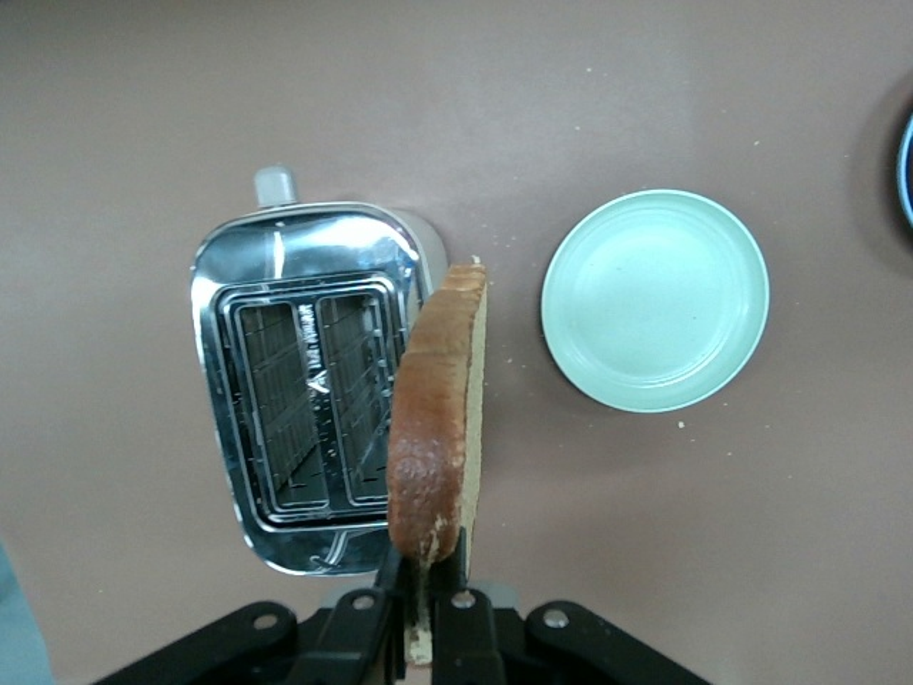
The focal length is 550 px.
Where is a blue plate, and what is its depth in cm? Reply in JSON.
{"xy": [658, 288], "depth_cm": 50.4}
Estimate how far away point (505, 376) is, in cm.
53.3
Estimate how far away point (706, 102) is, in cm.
47.5
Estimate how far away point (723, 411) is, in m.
0.53
